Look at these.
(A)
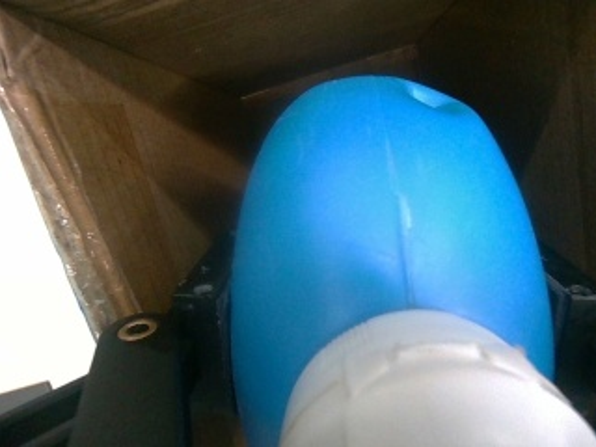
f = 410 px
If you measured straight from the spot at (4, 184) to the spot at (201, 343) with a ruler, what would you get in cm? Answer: Measured point to point, the spot at (4, 184) and the spot at (201, 343) are 23.5 cm apart.
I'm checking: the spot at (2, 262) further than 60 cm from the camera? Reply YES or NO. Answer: NO
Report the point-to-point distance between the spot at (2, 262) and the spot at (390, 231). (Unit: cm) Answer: In the real scene, the spot at (2, 262) and the spot at (390, 231) are separated by 27.6 cm, point to point.
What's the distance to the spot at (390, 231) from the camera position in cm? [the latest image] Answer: From the lens, the spot at (390, 231) is about 6.6 cm away.
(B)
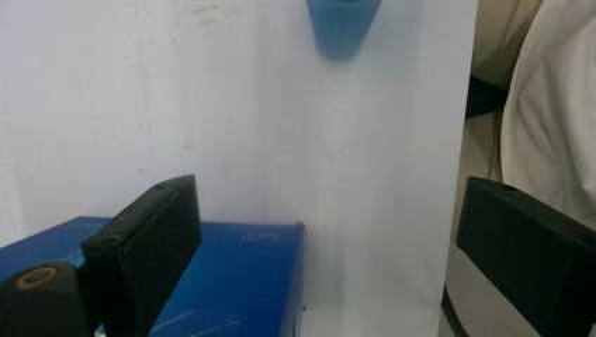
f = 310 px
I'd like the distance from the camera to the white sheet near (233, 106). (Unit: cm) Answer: The depth at the white sheet near (233, 106) is 28.4 cm.
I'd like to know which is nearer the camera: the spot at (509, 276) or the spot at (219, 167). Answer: In the comparison between the spot at (509, 276) and the spot at (219, 167), the closer to the camera is the spot at (509, 276).
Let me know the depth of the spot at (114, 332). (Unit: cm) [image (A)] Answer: The depth of the spot at (114, 332) is 7.2 cm.
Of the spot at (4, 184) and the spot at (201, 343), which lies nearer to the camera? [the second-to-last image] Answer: In the depth comparison of the spot at (4, 184) and the spot at (201, 343), the closer one is the spot at (201, 343).
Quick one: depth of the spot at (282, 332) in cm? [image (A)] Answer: The spot at (282, 332) lies at roughly 7.1 cm from the camera.
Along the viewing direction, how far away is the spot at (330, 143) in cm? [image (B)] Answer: The spot at (330, 143) appears at a camera distance of 28.2 cm.
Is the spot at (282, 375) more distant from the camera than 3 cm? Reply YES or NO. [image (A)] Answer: YES
